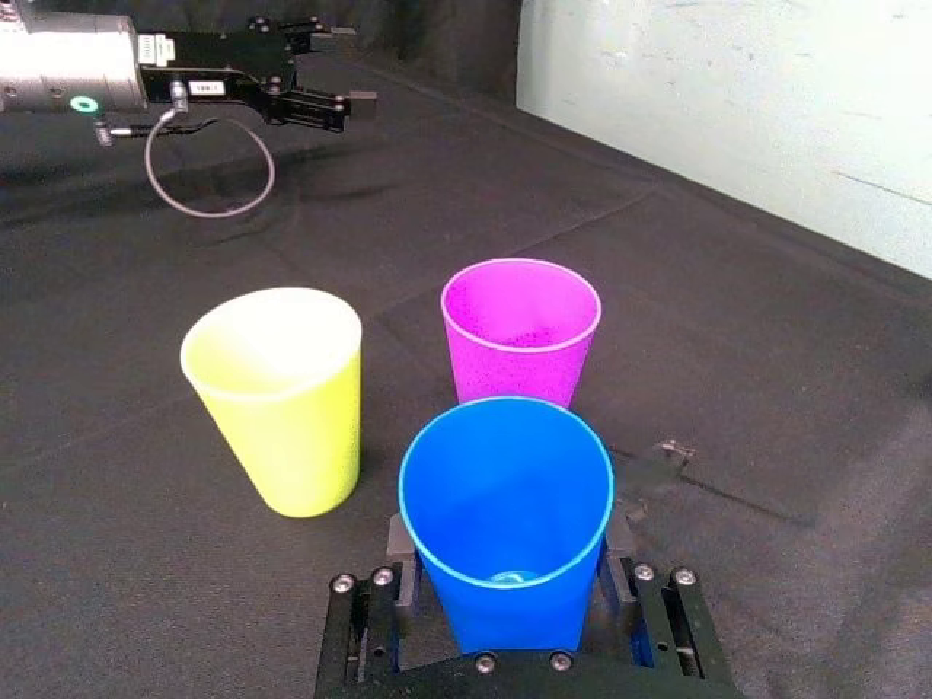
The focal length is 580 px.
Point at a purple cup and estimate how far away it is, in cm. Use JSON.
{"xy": [522, 316], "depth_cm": 26.7}
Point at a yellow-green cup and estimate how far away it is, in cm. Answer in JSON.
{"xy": [270, 360], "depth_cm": 23.8}
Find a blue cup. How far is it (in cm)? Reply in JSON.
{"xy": [506, 484], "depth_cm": 18.6}
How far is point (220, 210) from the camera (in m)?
0.452
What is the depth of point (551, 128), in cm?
61.0
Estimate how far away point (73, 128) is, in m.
0.577
